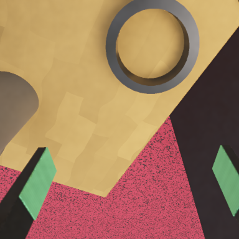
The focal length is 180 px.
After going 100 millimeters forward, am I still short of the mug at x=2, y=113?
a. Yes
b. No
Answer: b. No
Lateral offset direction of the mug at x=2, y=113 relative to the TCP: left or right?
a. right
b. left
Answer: b. left
